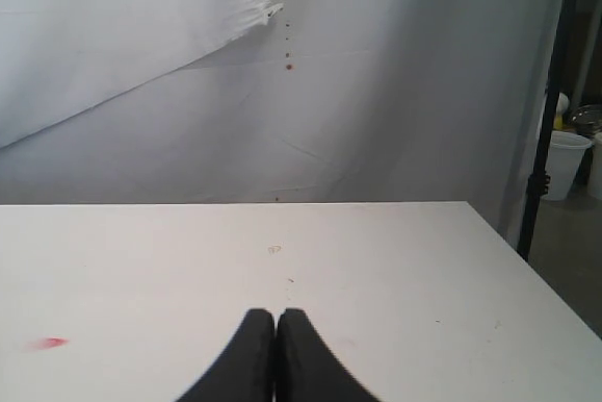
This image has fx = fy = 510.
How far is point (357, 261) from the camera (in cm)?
57.0
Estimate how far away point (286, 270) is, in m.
0.551
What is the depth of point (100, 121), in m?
0.932
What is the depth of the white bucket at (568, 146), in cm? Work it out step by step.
Actual size ≈ 35.5 cm
Opposite edges: (559, 199), (572, 133)
Size in pixels = √((572 − 559)² + (199 − 133)²) = 67 px
Distance = focal length × actual size / size in pixels = 510 × 35.5 / 67 = 270.2 cm
